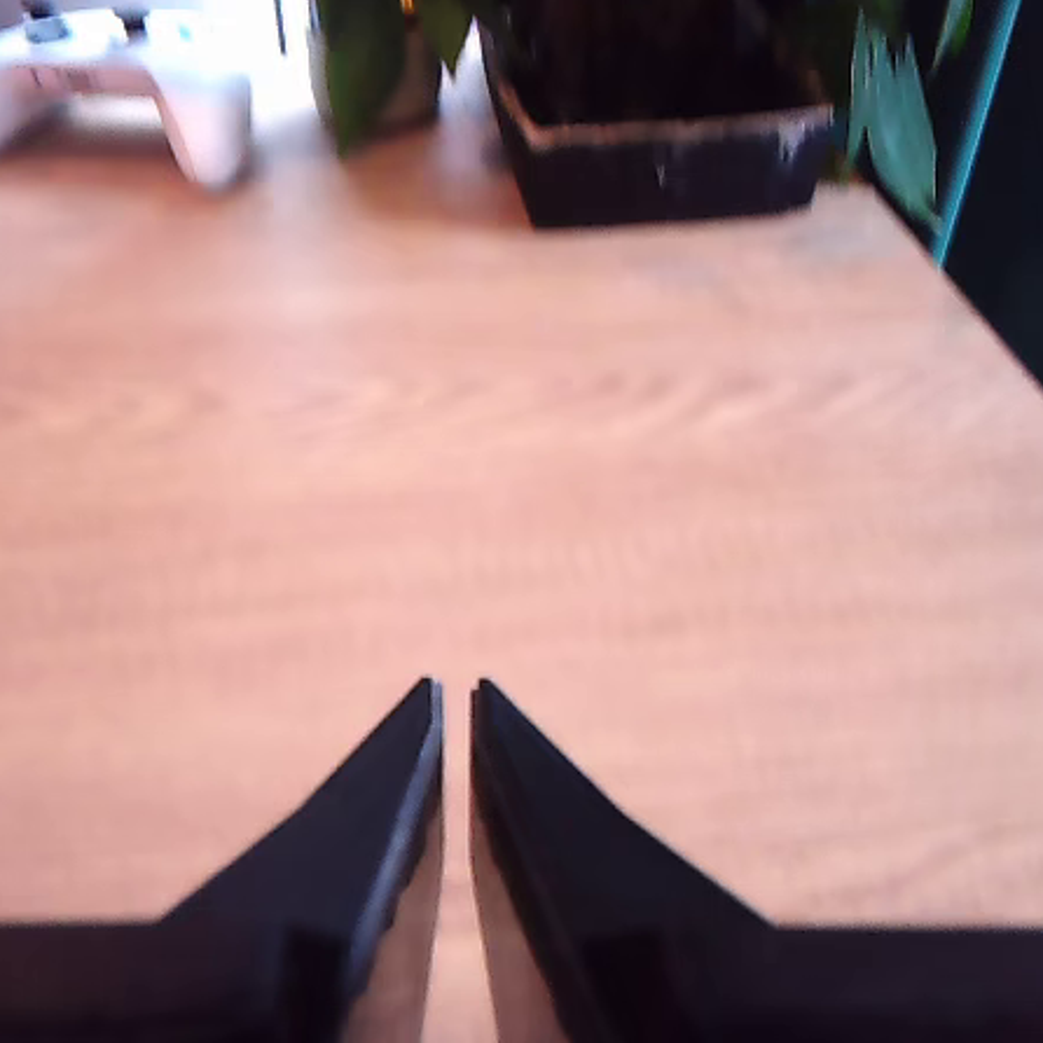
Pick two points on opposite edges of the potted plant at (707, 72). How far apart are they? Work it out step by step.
Real size ≈ 26.6 cm
Endpoints: (326, 72), (922, 72)
Size in the image = 922 - 326 = 596 px
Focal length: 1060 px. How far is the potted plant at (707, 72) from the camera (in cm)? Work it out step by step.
Distance = focal length * real size / size in the image = 1060 * 26.6 / 596 = 47.3 cm
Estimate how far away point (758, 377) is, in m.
0.351
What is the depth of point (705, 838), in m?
0.227
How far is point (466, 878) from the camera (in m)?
0.222
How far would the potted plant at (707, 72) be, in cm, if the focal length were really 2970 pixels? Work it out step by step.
Distance = focal length * real size / size in the image = 2970 * 26.6 / 596 = 132.6 cm
